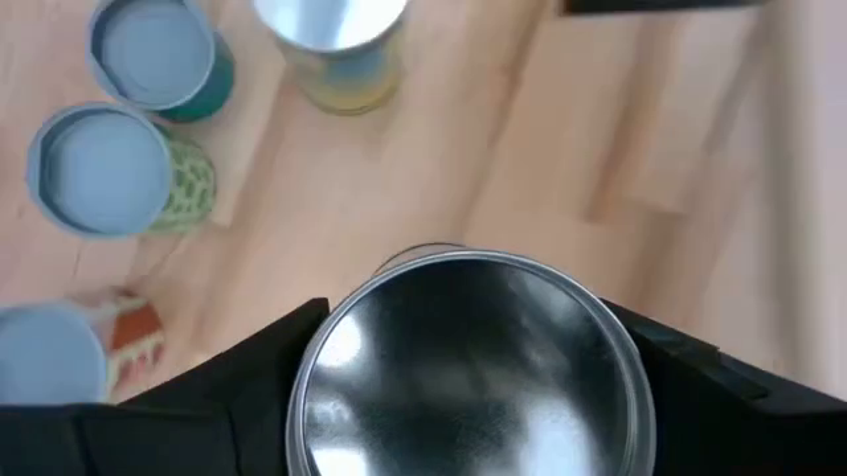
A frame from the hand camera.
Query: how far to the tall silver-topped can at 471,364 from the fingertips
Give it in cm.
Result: That's about 2.0 cm.
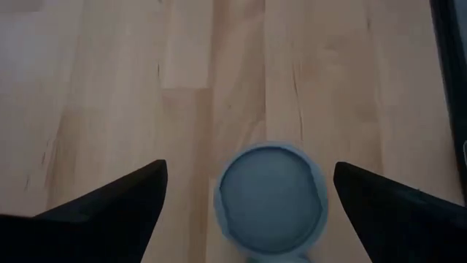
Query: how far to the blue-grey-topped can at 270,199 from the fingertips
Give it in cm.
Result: That's about 4.0 cm.
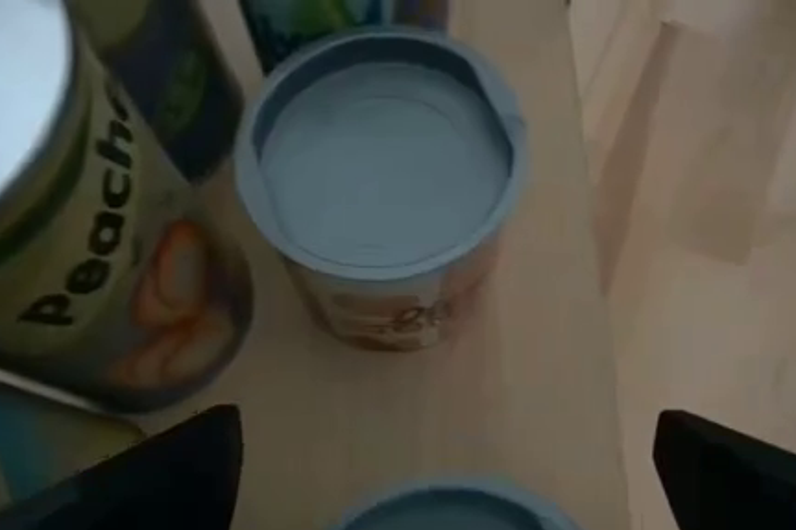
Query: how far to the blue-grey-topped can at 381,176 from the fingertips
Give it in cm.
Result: That's about 6.4 cm.
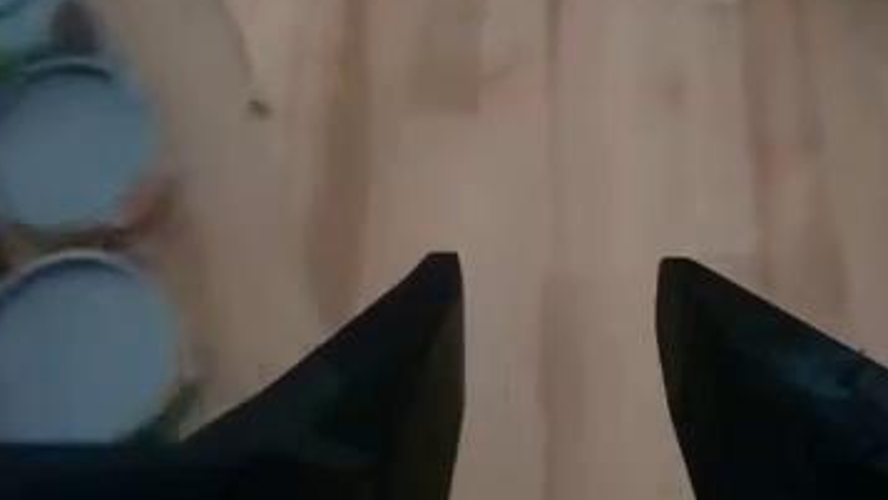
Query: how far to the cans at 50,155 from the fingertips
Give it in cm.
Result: That's about 23.7 cm.
